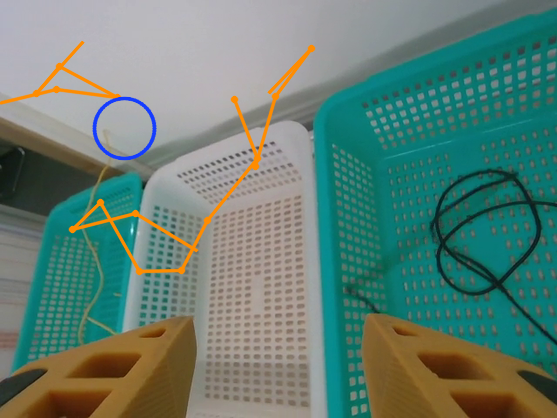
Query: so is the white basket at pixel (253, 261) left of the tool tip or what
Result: yes
